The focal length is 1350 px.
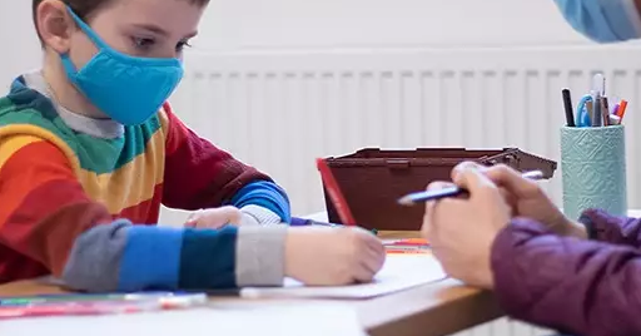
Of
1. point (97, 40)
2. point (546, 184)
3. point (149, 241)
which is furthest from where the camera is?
point (546, 184)

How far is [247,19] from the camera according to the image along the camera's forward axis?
2384 mm

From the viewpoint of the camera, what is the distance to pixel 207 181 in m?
1.47

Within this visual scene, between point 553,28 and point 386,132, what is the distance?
1.04 feet

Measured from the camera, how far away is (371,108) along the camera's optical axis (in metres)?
2.20

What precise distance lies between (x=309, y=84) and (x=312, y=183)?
0.54 feet

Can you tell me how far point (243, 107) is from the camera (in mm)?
2285

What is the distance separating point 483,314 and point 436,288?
4cm

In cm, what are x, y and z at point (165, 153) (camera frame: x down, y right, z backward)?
(-2, -17, -145)

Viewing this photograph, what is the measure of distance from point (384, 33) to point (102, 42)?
3.61 feet

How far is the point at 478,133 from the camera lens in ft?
7.01

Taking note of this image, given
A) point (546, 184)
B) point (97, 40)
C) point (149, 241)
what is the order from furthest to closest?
point (546, 184) → point (97, 40) → point (149, 241)

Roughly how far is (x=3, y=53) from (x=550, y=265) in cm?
187

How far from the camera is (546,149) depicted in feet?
6.88

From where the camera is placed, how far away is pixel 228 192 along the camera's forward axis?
1.46 meters

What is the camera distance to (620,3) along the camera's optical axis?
1.08m

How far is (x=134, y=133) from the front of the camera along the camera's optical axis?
135 cm

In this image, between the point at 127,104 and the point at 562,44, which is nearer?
the point at 127,104

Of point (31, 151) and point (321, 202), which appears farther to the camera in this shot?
point (321, 202)

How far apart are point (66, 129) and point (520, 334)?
1109 millimetres

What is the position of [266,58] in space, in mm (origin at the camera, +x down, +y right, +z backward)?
(-183, -91, -2254)

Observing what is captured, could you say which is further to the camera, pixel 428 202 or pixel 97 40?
pixel 97 40

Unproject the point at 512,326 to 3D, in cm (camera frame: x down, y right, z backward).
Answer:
(25, 31, -218)
